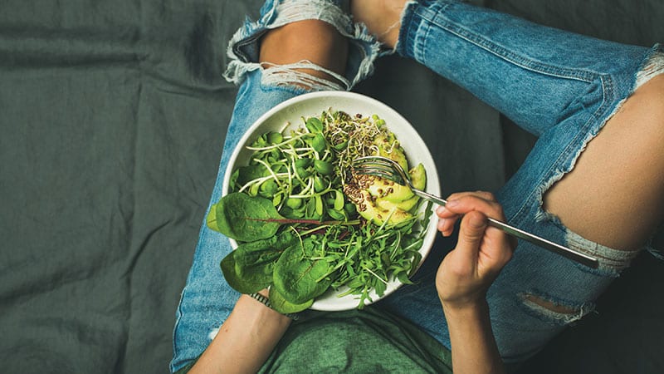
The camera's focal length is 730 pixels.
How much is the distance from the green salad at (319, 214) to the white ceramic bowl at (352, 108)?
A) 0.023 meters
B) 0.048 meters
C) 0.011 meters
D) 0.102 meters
D) 0.102 meters
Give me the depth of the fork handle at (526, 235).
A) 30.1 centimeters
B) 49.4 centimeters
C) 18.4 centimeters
B) 49.4 centimeters
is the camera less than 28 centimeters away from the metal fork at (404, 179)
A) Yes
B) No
B) No
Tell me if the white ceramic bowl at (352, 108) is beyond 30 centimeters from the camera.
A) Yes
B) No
A) Yes
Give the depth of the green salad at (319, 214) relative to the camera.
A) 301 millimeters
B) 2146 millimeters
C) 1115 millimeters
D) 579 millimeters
D) 579 millimeters
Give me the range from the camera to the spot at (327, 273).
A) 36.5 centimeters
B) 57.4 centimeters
B) 57.4 centimeters
